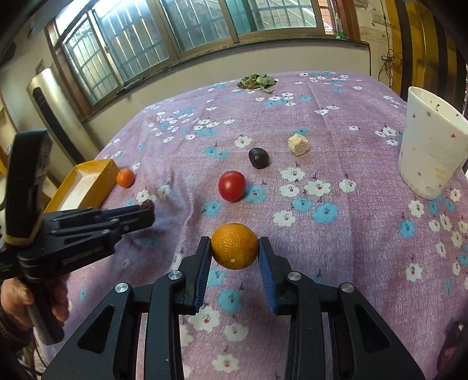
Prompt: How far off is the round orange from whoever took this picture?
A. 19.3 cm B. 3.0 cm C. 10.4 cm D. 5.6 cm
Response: C

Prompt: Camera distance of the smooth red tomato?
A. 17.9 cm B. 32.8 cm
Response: A

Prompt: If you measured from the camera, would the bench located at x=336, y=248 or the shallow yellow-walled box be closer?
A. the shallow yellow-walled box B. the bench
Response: B

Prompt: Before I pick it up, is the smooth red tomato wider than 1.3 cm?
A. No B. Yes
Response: B

